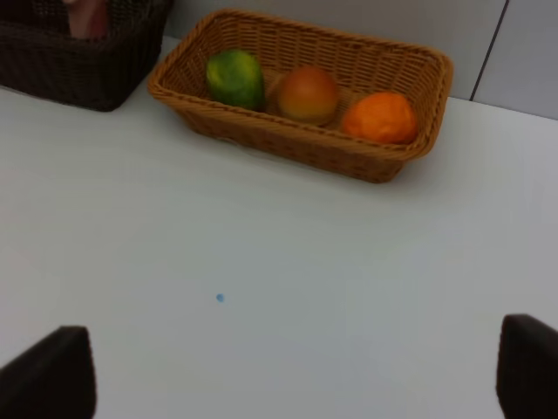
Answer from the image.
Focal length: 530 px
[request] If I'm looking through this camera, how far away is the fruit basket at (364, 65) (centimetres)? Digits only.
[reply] 59.2
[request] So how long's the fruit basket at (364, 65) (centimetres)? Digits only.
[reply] 28.1
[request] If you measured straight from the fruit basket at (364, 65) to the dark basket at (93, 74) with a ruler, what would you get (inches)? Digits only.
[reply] 11.3
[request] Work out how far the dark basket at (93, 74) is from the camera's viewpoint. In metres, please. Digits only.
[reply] 0.533
